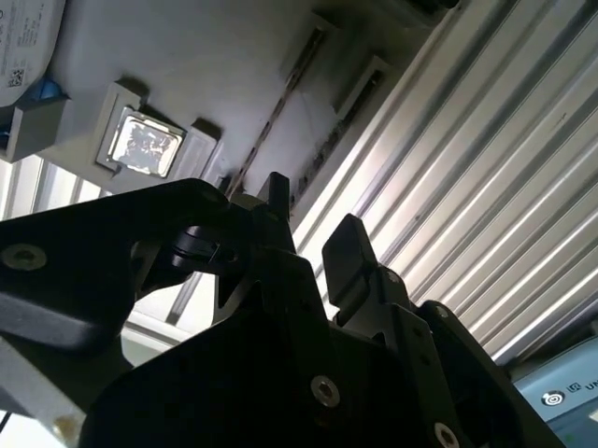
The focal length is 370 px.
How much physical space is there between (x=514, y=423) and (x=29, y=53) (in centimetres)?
24.4

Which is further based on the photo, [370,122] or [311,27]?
[370,122]

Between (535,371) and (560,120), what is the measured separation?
0.645 ft

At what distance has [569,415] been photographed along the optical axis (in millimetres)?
306

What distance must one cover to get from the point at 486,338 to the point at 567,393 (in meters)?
0.069

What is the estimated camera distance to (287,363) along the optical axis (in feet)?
0.218

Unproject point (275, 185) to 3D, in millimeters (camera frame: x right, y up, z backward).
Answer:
(-9, 14, -135)

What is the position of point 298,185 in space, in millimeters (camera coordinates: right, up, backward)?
(0, 24, -236)

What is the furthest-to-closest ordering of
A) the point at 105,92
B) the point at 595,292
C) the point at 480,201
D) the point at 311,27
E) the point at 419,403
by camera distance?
1. the point at 595,292
2. the point at 480,201
3. the point at 105,92
4. the point at 311,27
5. the point at 419,403

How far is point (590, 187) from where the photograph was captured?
0.795 ft

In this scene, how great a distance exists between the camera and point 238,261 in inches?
4.09

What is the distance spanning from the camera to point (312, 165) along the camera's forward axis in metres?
0.230

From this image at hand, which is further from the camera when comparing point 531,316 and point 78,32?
point 531,316

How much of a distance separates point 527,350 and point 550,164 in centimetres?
17.0

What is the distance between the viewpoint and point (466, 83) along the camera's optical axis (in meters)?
0.214

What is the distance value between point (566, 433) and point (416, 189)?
26.7 cm

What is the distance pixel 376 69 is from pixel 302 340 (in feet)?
0.511

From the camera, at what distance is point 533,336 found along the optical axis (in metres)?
0.306

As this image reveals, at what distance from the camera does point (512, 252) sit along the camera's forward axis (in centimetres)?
26.8

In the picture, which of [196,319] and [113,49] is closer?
[113,49]

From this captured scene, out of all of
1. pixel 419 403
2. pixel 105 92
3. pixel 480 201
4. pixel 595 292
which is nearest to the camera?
pixel 419 403

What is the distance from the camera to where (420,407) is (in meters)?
0.067

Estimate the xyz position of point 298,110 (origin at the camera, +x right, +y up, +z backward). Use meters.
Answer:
(0.000, 0.066, -0.214)
